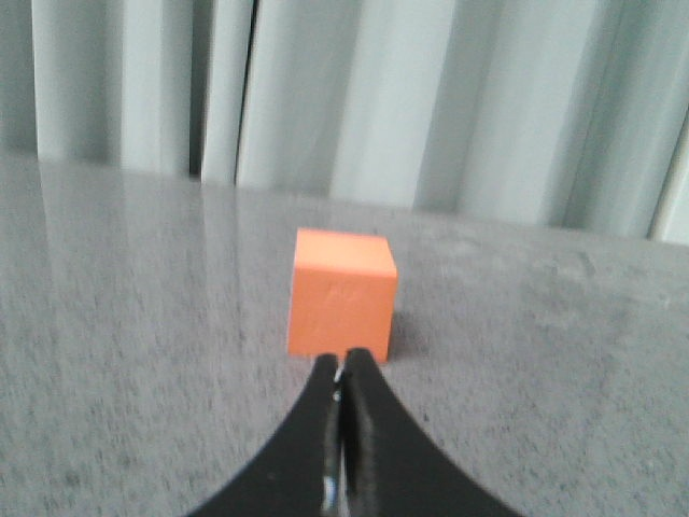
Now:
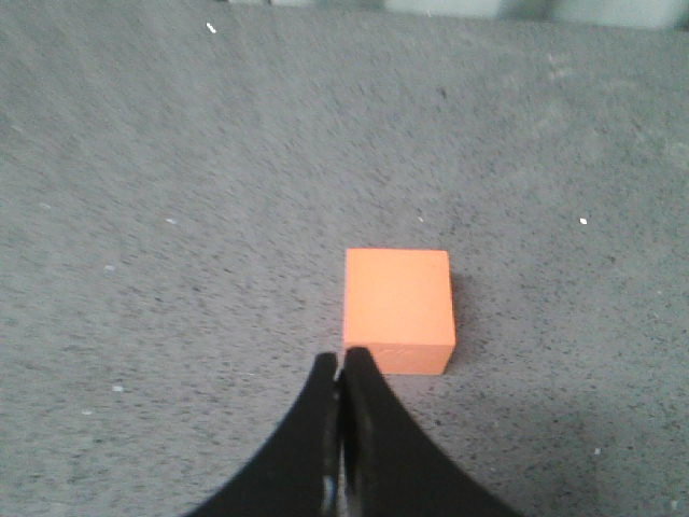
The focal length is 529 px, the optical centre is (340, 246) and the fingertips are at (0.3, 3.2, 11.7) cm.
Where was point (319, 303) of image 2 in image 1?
[263, 315]
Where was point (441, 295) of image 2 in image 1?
[384, 257]
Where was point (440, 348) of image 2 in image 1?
[384, 282]
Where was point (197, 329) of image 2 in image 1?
[135, 322]
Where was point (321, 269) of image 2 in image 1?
[266, 296]
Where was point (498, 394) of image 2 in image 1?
[446, 379]
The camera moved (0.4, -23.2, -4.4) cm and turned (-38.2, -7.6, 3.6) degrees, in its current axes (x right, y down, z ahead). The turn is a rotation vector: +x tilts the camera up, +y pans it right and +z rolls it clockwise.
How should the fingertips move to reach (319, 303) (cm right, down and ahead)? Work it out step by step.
Same point in image 1: (263, 315)
Lens distortion: small
With the camera's turn undone = (263, 315) rotated by (38.2, 7.6, -3.6) degrees = (323, -64)
Shift in y = -64 - 303 = -367 px
Pixels from centre = -64 - 246 = -310 px
Depth = (focal length · move down - pixels from centre · move ahead) / shift = (529 · (-23.2) - (-310) · (-4.4)) / (-367) = (-12272.8 - 1364) / (-367) = -13636.8 / (-367) = 37.2 cm
Right of the camera = (x - centre x) · depth / focal length = (319 - 340) · 37.2 / 529 = -1.5 cm
Down from the camera = (y - centre y) · depth / focal length = (303 - 246) · 37.2 / 529 = 4.0 cm
From the fingertips = (right, down, depth) - fingertips = (-1.5, 4.0, 37.2) - (0.3, 3.2, 11.7) = (-1.8, 0.8, 25.5) cm
Between the fingers? no
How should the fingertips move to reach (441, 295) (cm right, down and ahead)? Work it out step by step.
Same point in image 1: (384, 257)
Lens distortion: small
With the camera's turn undone = (384, 257) rotated by (38.2, 7.6, -3.6) degrees = (467, -165)
Shift in y = -165 - 295 = -460 px
Pixels from centre = -165 - 246 = -411 px
Depth = (focal length · move down - pixels from centre · move ahead) / shift = (529 · (-23.2) - (-411) · (-4.4)) / (-460) = (-12272.8 - 1808.4) / (-460) = -14081.2 / (-460) = 30.6 cm
Right of the camera = (x - centre x) · depth / focal length = (441 - 340) · 30.6 / 529 = 5.8 cm
Down from the camera = (y - centre y) · depth / focal length = (295 - 246) · 30.6 / 529 = 2.8 cm
From the fingertips = (right, down, depth) - fingertips = (5.8, 2.8, 30.6) - (0.3, 3.2, 11.7) = (5.5, -0.4, 18.9) cm
Between the fingers? no
